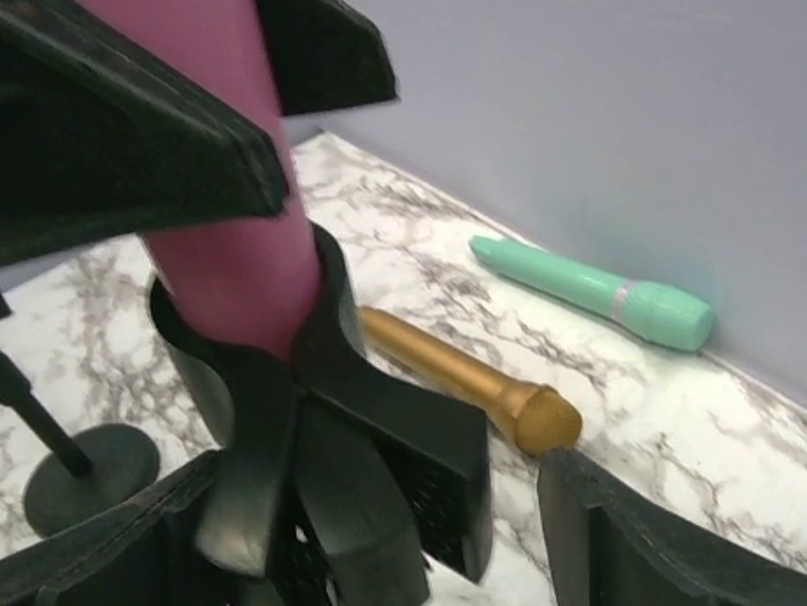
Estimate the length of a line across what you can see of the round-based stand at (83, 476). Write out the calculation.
Real span ≈ 10.7 cm
Endpoints: (24, 506), (151, 442)
Span in pixels = sqrt((151 - 24)^2 + (506 - 442)^2) = 142 px
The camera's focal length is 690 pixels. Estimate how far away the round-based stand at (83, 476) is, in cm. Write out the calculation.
Distance = focal length * real span / span in pixels = 690 * 10.7 / 142 = 52.0 cm
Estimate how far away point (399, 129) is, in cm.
78.2
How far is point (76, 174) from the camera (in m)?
0.10
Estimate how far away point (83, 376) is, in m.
0.66
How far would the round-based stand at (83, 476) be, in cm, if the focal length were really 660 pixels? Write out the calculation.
Distance = focal length * real span / span in pixels = 660 * 10.7 / 142 = 49.7 cm
